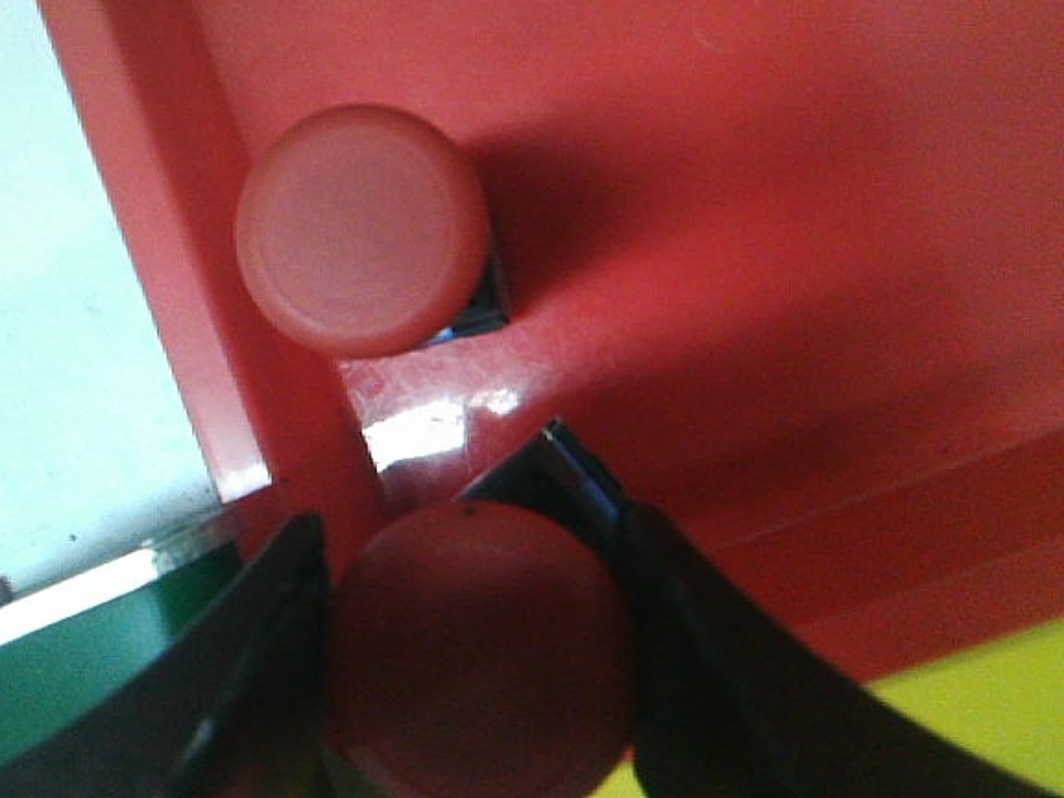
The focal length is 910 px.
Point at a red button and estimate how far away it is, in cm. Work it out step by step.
Pixel: (364, 224)
Opposite edges: (237, 230), (488, 230)
Span in the image = 488 - 237 = 251 px
Physical span: about 3.9 cm
Distance from the camera = focal length * physical span / span in the image = 910 * 3.9 / 251 = 14.1 cm
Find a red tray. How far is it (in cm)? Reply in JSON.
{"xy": [765, 137], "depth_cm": 20.3}
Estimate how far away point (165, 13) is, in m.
0.206
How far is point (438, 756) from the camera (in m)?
0.097
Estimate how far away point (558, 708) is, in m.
0.096
